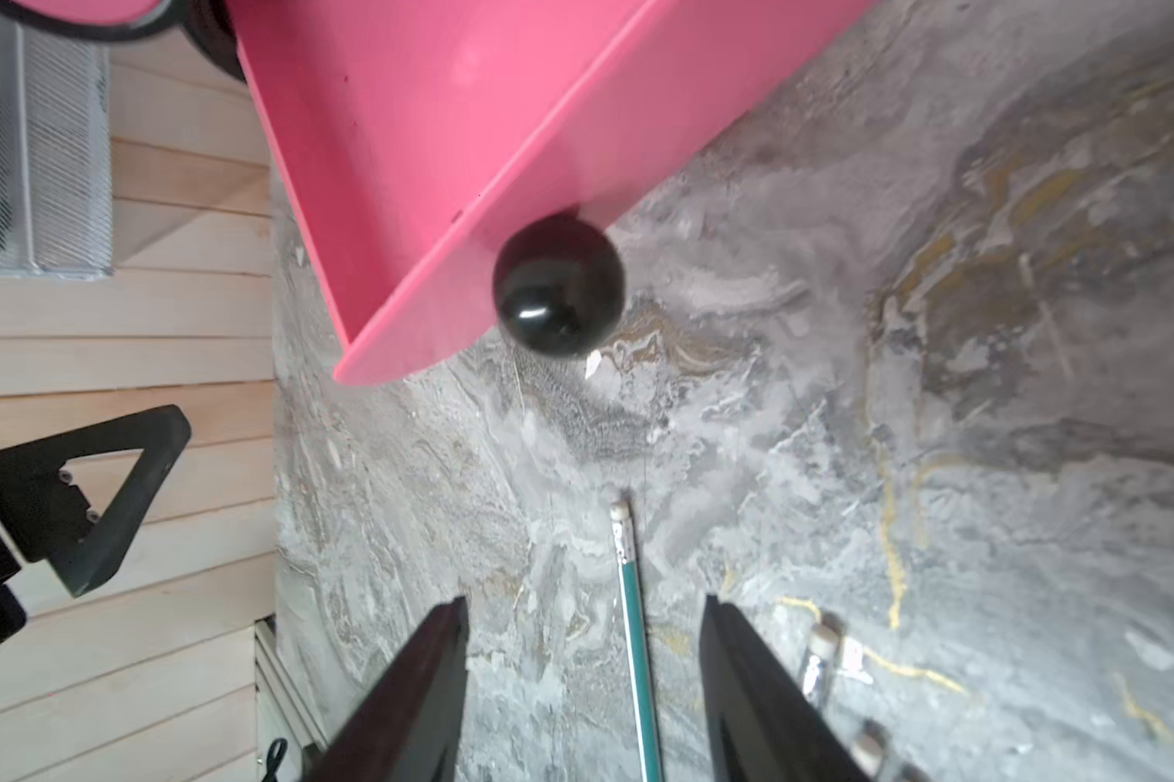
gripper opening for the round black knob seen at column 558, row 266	0.028m.
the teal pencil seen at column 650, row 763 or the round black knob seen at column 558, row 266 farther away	The teal pencil.
